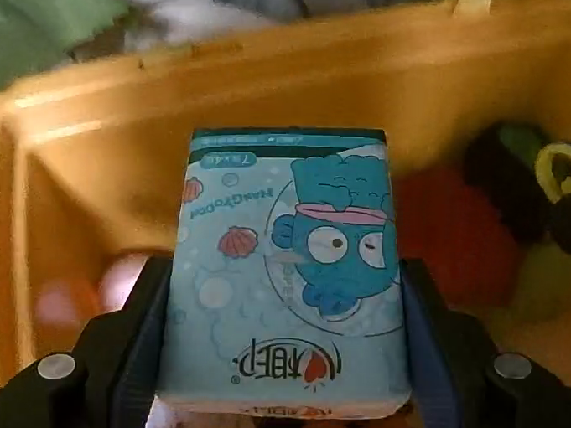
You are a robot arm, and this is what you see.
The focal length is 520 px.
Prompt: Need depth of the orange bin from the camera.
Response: 0.197 m

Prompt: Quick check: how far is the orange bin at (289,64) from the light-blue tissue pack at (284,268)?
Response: 0.106 m

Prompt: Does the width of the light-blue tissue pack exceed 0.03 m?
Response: Yes

